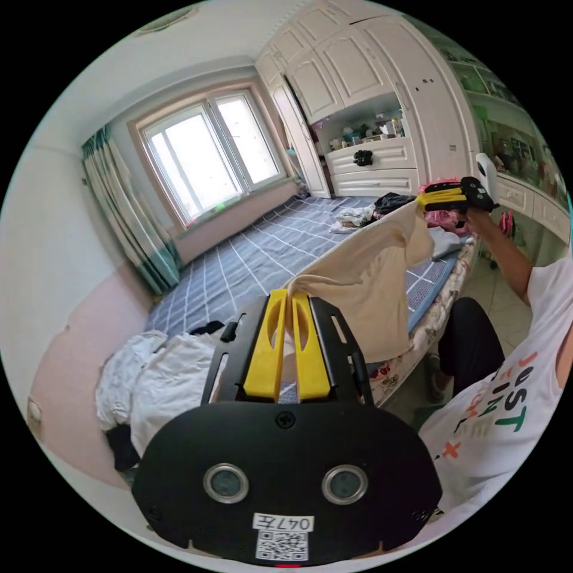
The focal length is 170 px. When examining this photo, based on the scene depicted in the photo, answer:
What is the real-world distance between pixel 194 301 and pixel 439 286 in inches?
57.79

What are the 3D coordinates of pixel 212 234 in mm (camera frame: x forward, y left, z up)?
(1854, 932, 700)

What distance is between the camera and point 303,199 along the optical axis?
2.093 meters

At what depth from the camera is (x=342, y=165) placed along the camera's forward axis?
134.5 centimetres

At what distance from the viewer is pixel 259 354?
0.248ft

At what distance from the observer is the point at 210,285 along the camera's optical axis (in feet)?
4.051

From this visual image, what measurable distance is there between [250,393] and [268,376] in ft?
0.035

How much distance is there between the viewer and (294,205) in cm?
206.8

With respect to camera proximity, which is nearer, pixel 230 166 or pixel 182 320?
pixel 182 320

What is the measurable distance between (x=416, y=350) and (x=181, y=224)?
2.268 metres

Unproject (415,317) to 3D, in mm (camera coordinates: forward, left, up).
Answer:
(484, -445, -91)

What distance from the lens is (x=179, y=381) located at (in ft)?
1.420

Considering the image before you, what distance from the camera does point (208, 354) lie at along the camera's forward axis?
0.562 m

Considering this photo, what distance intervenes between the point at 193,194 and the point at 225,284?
1.597 metres

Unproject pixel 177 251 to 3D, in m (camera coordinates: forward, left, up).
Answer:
(1.727, 1.338, 0.483)

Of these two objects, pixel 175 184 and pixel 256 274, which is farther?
pixel 175 184

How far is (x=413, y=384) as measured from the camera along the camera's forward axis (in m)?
0.674

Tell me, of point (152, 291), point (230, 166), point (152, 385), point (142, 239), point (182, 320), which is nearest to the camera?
point (152, 385)

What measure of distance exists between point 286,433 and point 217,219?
2.164m

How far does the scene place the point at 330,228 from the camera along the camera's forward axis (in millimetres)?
1188

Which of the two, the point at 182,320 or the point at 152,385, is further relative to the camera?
the point at 182,320

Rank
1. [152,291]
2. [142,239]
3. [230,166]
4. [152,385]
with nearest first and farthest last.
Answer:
[152,385], [142,239], [152,291], [230,166]
